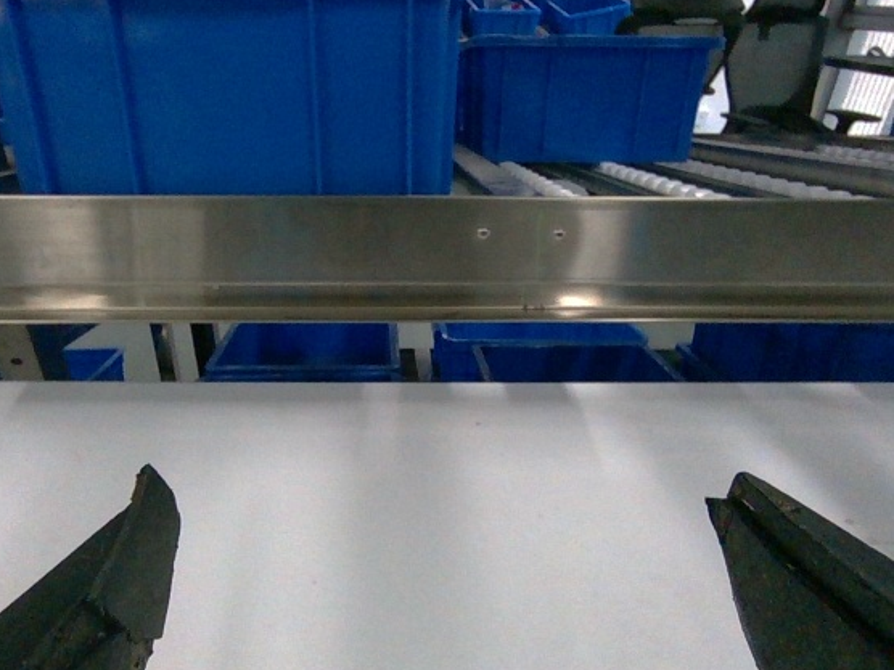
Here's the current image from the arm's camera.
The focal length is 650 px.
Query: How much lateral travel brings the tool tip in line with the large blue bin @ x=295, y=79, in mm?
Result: left by 78 mm
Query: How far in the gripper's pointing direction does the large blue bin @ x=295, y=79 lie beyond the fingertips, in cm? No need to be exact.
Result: 42 cm
